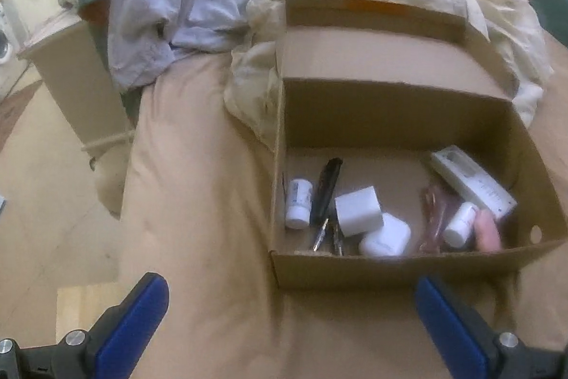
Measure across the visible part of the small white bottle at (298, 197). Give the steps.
True size ≈ 5.3 cm
Edges: (297, 229), (299, 178)
Size in the image = sqrt((299 - 297)^2 + (229 - 178)^2) = 51 px
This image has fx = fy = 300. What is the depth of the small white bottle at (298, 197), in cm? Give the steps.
Depth = focal length * true size / size in the image = 300 * 5.3 / 51 = 31.2 cm
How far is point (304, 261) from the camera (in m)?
0.199
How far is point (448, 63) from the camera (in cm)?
32.8
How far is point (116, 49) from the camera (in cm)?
37.7
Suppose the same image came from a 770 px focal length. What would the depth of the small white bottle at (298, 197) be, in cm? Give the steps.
Depth = focal length * true size / size in the image = 770 * 5.3 / 51 = 80.0 cm
